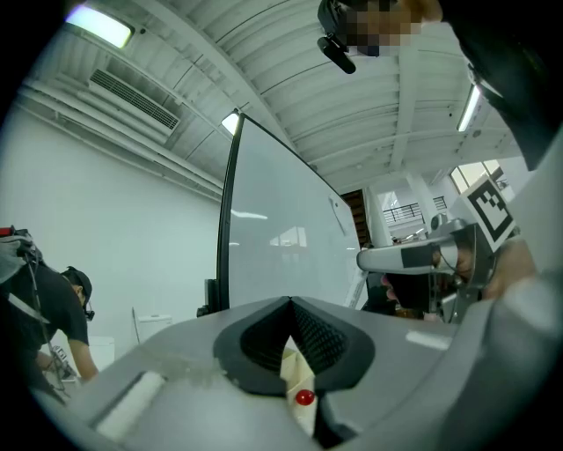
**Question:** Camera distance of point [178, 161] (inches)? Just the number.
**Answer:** 54.4

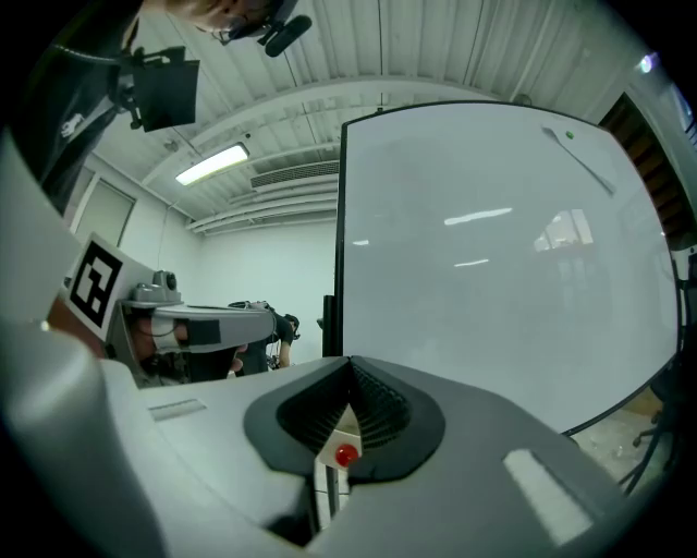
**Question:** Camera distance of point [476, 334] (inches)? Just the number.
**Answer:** 8.9

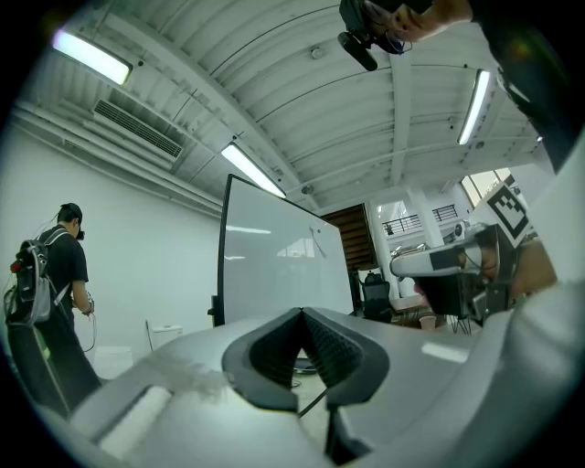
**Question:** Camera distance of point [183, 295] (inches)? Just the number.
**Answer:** 63.2

